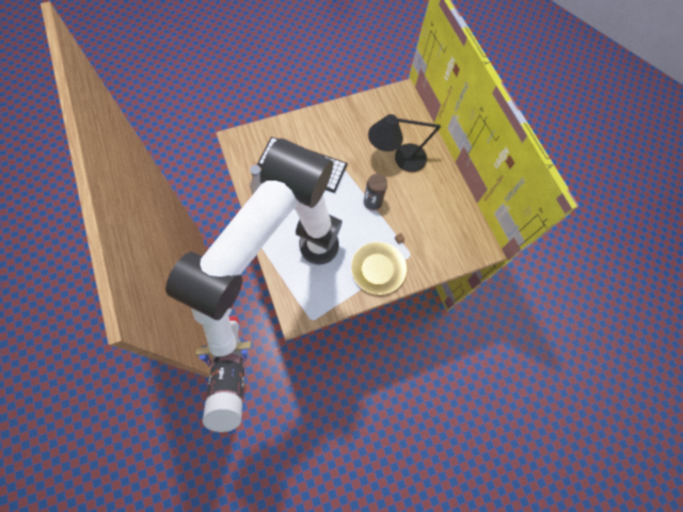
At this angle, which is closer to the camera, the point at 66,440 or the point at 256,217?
the point at 256,217

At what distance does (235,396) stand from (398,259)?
728mm

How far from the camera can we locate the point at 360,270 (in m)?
1.418

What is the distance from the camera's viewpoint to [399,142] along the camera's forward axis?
142.0 cm

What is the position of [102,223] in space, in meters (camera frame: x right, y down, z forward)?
(-0.470, -0.064, 0.847)

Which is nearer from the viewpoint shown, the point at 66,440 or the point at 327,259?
the point at 327,259

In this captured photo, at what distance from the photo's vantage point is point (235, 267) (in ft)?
2.751

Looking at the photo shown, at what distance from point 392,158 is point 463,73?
37.3 cm

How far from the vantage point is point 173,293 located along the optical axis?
837mm

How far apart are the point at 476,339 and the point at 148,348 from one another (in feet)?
5.446

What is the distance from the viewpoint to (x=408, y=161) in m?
1.560

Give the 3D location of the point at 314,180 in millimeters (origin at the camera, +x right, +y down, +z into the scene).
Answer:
(-50, -140, 797)

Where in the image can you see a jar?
(375, 192)

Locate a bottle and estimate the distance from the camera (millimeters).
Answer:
[225, 388], 902 millimeters

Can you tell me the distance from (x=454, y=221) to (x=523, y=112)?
5.015ft

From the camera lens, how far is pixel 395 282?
1.403 meters

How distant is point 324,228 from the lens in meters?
1.196

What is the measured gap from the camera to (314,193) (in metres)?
0.817

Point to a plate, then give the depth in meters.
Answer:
[378, 268], 1.427 meters

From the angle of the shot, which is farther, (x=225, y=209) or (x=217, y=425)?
(x=225, y=209)
